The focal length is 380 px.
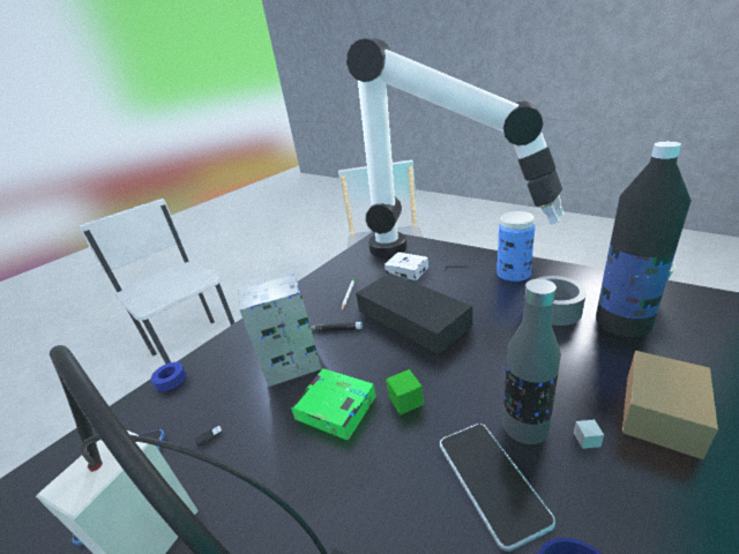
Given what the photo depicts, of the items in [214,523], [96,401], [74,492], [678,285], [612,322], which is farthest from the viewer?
[678,285]

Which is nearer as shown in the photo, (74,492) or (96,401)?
(96,401)

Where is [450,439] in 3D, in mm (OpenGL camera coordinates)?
(111, -222, -518)

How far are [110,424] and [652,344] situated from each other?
0.743 metres

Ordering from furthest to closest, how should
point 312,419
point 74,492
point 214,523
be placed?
point 312,419
point 214,523
point 74,492

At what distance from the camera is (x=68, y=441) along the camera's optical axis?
61.7 centimetres

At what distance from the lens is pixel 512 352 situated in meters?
0.457

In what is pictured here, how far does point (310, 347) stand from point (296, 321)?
62 mm

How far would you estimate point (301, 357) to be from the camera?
2.155 ft

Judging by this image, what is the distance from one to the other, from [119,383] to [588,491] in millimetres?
2364

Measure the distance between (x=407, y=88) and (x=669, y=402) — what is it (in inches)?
28.76

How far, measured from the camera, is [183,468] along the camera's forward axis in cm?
54.5

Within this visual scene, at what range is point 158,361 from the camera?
2.229m

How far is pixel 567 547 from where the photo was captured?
0.330 meters

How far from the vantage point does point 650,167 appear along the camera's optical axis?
1.782 ft

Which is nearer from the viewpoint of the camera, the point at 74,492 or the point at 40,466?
the point at 74,492

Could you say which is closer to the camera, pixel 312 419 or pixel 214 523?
pixel 214 523

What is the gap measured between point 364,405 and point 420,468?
123 mm

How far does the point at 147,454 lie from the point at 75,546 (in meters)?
0.196

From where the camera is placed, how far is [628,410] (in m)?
0.481

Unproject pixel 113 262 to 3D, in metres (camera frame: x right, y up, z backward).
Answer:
(-1.356, 0.077, -2.009)

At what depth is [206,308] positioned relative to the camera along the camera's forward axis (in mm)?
2442

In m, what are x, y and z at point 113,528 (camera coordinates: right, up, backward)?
(-0.260, -0.256, -0.386)
